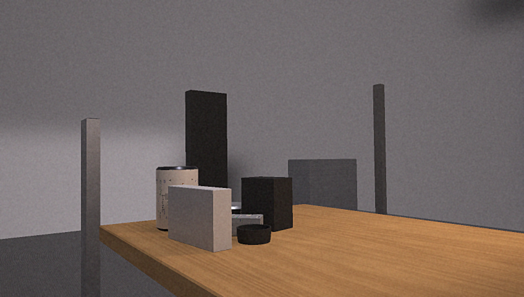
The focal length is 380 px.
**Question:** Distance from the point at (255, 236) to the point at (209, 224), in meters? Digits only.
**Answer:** 0.073

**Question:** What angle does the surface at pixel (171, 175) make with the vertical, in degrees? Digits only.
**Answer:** 0

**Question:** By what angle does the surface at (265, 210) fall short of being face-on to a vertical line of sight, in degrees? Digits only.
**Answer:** 90

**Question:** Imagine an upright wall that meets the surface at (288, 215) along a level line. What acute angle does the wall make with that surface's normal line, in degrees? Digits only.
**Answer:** 90

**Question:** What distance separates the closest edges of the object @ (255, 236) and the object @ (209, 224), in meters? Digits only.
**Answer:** 0.027

